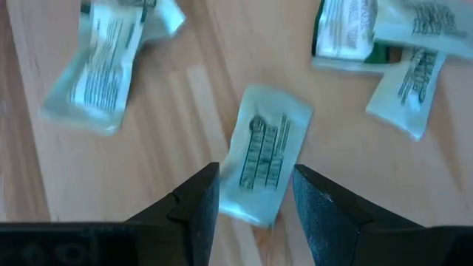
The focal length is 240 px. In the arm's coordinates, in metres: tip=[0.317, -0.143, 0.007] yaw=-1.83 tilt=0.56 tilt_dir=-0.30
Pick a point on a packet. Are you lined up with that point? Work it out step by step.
Packet: pixel (275, 115)
Spot straight below the gripper: (260, 177)
Error right in the image ≈ 0.008 m
Error up in the image ≈ 0.030 m
Image right, in the arm's axes = (cos(yaw), sin(yaw)) = (cos(-1.83), sin(-1.83)) = (-0.256, -0.967)
Image up, in the arm's axes = (-sin(yaw), cos(yaw)) = (0.967, -0.256)
Move = error right × image right + error up × image up = 0.008 × (-0.256, -0.967) + 0.030 × (0.967, -0.256) = (0.027, -0.015) m
Goal = tip + move = (0.317, -0.143) + (0.027, -0.015) = (0.344, -0.158) m
Distance to move = √(0.027² + (-0.015)²) = 0.031 m
Lined up (within 0.02 m)? 0.031 ≥ 0.02, so no
